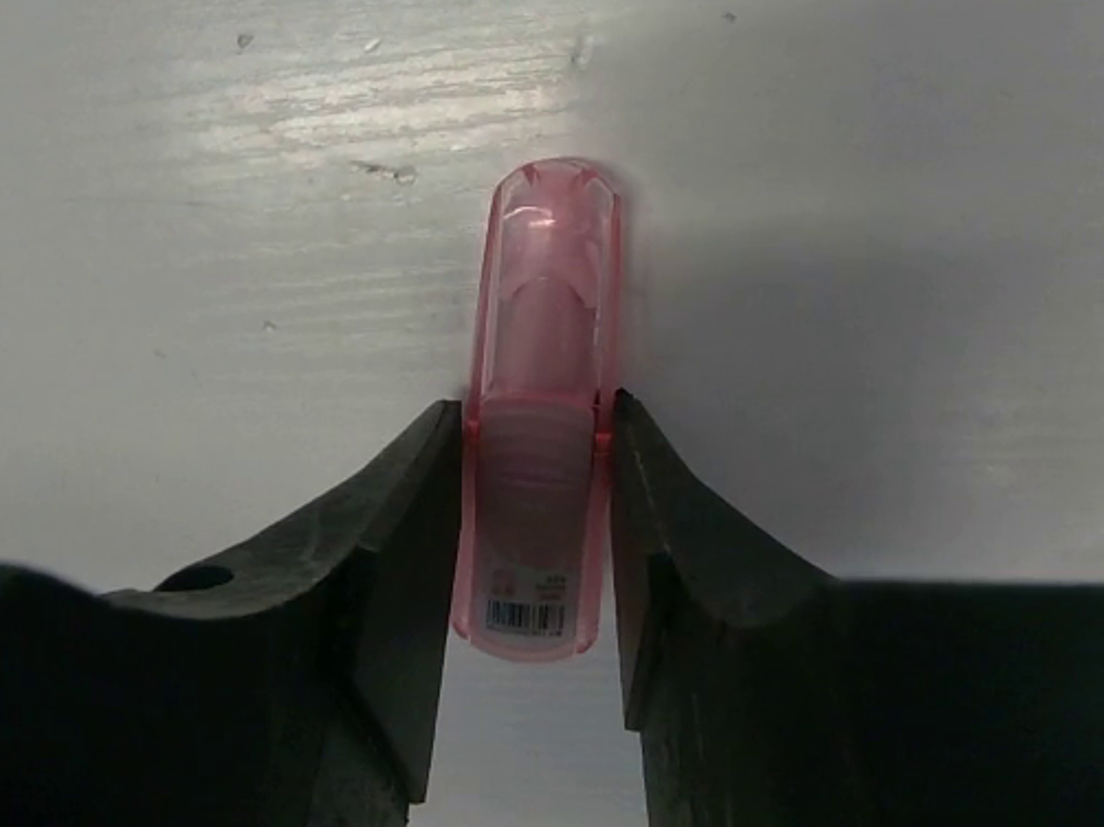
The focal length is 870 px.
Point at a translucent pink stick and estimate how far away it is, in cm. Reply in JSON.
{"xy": [546, 317], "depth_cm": 13.5}
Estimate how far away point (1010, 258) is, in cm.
13.5
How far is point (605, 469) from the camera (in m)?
0.138
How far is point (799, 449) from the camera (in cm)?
14.5
